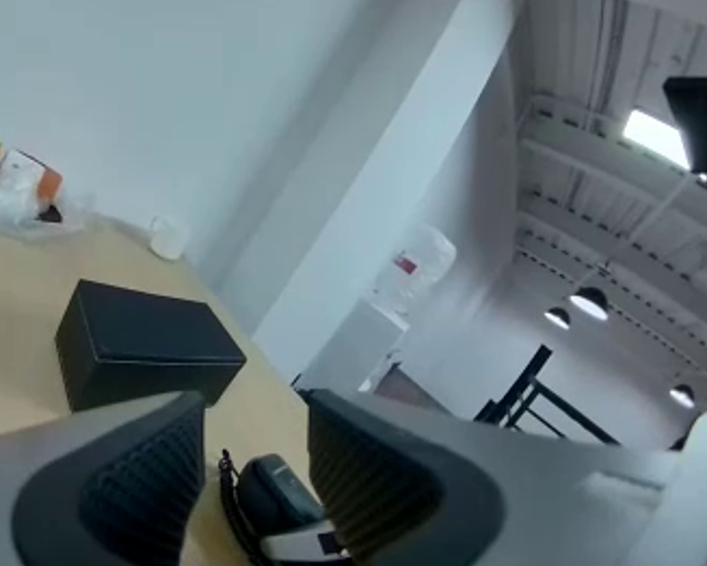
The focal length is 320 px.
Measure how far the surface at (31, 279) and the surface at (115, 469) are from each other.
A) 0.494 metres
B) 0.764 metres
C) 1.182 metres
A
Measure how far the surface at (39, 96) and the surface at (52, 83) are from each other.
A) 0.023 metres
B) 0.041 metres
B
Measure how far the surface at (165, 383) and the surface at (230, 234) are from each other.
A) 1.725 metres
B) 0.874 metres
B
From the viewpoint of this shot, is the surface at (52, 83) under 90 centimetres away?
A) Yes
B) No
A
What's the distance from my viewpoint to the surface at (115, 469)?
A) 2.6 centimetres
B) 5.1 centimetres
B
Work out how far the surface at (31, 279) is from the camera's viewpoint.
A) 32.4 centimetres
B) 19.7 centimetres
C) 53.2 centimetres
A
